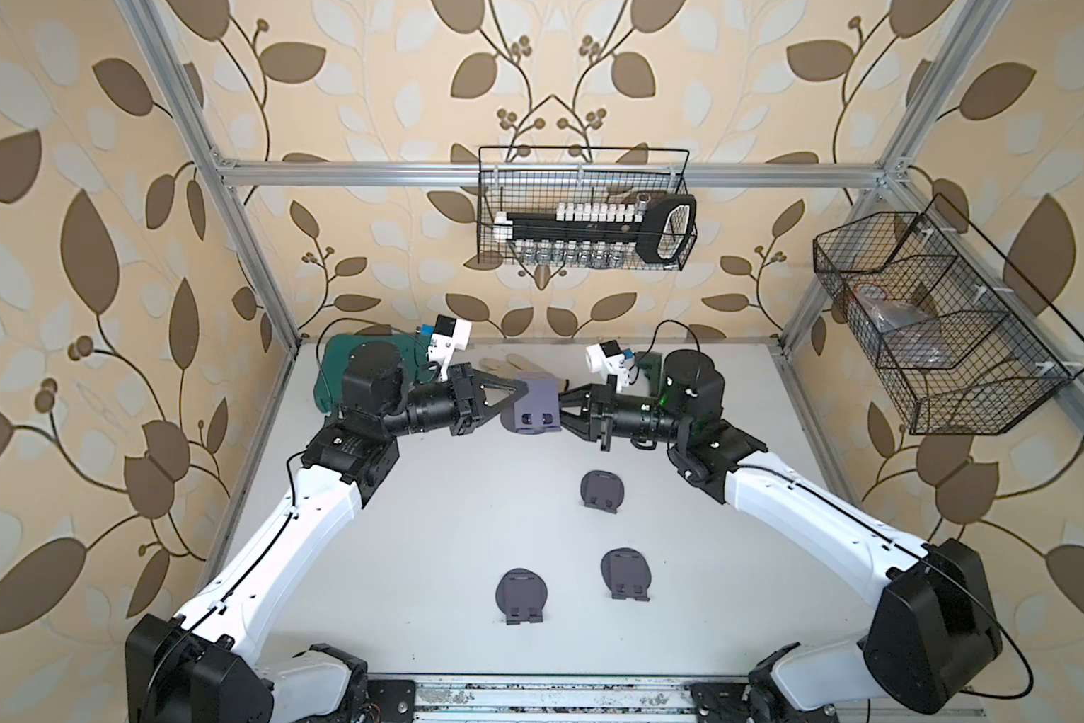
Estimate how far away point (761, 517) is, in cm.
55.9
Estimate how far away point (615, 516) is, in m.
0.938
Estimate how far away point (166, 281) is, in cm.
83.9
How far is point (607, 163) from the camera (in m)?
0.924
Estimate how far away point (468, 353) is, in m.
1.218
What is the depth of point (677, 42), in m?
0.783
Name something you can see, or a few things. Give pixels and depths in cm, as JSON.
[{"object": "grey phone stand", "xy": [521, 595], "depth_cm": 85.5}, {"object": "plastic bag in basket", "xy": [912, 336], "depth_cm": 71.3}, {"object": "socket set in basket", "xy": [658, 228], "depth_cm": 85.1}, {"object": "grey phone stand", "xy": [625, 571], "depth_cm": 88.0}]
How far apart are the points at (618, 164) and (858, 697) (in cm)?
83.5
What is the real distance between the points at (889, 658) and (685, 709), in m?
0.402
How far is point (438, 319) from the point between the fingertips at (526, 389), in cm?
14.3
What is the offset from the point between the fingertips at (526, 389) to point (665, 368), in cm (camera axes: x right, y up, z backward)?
16.1, 2.3, 6.1
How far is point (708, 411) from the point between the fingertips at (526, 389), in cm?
22.1
